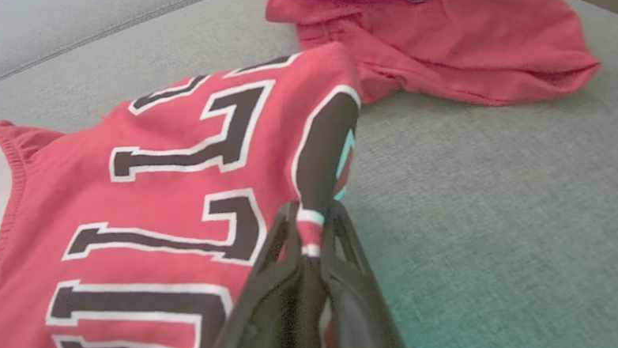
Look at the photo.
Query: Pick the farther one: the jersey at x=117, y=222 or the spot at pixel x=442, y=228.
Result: the spot at pixel x=442, y=228
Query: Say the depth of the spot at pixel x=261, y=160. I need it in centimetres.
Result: 10.9 cm
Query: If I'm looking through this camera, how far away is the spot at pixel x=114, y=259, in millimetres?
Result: 116 mm
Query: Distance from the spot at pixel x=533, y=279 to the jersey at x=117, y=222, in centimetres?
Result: 14.3 cm
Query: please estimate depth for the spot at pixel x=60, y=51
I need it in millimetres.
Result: 538 mm
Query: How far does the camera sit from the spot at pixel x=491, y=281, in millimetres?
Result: 139 mm
